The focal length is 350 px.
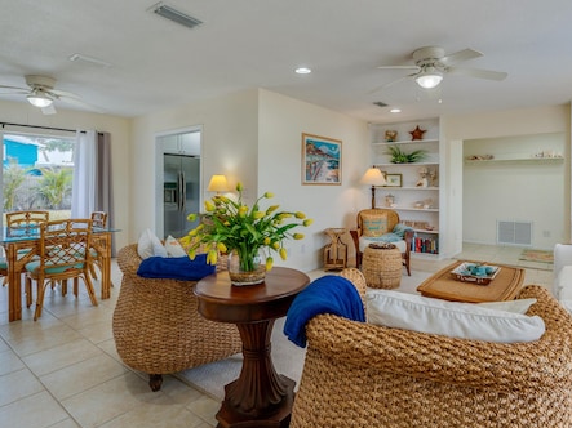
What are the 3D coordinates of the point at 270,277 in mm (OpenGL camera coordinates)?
(-71, -357, -2021)

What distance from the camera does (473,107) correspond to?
4765mm

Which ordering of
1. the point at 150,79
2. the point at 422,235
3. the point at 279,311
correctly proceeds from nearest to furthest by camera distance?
1. the point at 279,311
2. the point at 150,79
3. the point at 422,235

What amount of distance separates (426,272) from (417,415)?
4295 mm

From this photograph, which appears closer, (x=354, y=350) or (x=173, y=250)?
(x=354, y=350)

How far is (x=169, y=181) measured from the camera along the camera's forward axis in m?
6.07

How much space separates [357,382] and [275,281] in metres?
0.94

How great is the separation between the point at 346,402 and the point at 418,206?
5326 millimetres

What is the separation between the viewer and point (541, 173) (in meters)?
5.99

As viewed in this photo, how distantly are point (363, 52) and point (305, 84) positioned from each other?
116cm

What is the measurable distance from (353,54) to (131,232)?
5233 millimetres

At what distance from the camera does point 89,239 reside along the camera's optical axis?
380cm

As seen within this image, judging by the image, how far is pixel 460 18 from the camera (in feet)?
7.21

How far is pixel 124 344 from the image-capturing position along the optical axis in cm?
237

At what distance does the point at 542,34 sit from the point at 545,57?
574 mm

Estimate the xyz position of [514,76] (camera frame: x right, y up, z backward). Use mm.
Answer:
(2431, 1459, -3296)

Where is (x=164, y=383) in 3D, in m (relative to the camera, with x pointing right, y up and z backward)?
(-0.75, -1.08, -2.42)

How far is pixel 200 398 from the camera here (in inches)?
87.3

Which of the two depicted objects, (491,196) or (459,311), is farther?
(491,196)

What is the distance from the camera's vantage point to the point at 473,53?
2296 millimetres

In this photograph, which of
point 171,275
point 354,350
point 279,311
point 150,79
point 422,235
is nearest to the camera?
point 354,350

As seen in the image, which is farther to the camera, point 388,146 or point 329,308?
point 388,146

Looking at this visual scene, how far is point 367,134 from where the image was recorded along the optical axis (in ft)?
20.1
